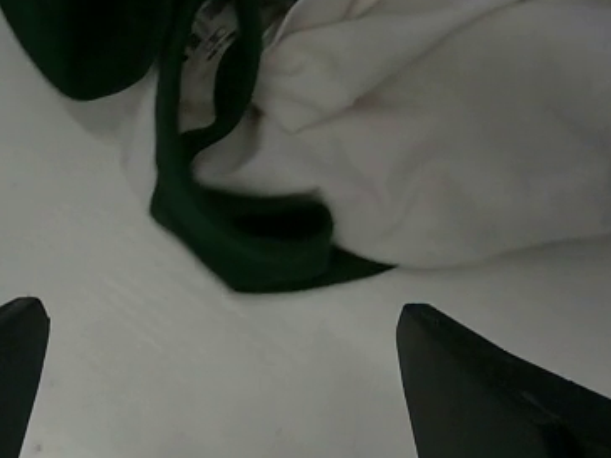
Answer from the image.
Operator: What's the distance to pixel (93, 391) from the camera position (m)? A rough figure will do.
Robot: Depth: 0.27 meters.
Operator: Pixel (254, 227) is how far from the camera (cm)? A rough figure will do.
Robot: Around 26 centimeters.
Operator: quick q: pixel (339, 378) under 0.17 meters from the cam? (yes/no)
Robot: No
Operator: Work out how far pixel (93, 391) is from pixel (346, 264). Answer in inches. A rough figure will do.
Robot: roughly 5 inches
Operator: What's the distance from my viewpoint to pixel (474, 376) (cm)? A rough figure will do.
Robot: About 10 centimeters from the camera.
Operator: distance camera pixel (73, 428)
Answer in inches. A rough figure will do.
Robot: That's 11 inches.
